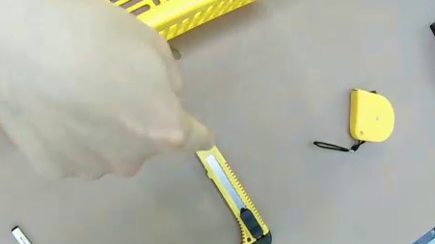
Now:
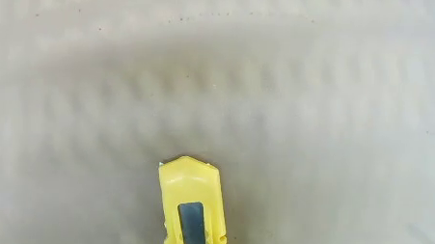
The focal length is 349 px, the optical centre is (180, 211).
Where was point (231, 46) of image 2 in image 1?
[207, 101]
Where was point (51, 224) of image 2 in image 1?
[167, 185]
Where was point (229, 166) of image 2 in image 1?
[222, 140]
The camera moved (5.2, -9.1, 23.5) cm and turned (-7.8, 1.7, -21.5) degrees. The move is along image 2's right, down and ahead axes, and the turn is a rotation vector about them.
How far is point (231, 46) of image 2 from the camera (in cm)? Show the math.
In image 1: (207, 101)
Lens distortion: too large to triangulate
Estimated depth ≈ 11.7 cm
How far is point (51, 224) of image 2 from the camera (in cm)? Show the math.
In image 1: (167, 185)
Lens distortion: too large to triangulate
Estimated depth ≈ 14.4 cm
